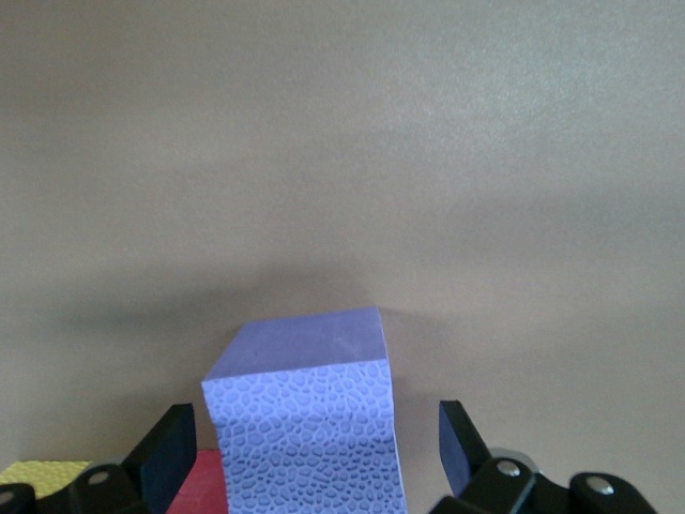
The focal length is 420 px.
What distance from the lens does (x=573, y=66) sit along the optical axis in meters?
0.170

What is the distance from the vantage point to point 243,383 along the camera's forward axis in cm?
13.1

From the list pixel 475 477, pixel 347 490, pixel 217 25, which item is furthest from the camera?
pixel 217 25

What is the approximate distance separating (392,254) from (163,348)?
11.4cm

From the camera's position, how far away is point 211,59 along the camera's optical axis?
6.76 inches

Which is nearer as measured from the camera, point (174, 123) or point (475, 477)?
point (475, 477)

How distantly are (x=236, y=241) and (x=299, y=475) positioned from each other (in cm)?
9.8

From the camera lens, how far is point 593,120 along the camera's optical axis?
173mm

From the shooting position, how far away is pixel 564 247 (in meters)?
0.181

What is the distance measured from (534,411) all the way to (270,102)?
0.184 meters

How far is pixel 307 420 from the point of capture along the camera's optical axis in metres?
0.131

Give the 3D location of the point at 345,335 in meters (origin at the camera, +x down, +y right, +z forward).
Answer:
(0.029, 0.000, 0.154)

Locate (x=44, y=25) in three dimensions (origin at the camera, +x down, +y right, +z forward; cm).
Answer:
(-9.7, -12.5, 17.1)

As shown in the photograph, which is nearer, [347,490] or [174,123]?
[347,490]

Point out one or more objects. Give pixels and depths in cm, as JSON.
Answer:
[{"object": "purple cube", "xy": [305, 418], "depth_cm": 13.1}]

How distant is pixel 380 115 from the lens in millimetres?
174

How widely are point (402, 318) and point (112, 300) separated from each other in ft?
0.435

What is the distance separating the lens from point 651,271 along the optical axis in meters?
0.182
